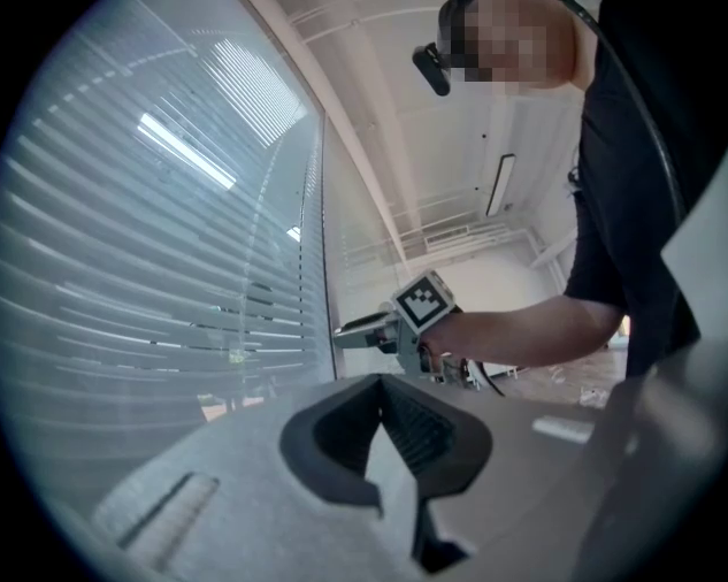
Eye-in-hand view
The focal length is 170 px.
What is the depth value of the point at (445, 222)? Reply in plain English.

From the lens, the point at (445, 222) is about 3.02 m away.

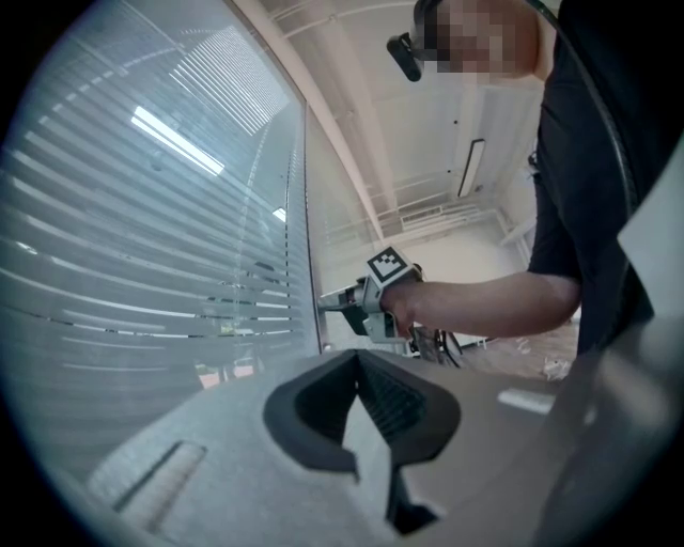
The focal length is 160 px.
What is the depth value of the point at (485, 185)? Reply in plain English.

From the lens, the point at (485, 185) is about 2.35 m away.

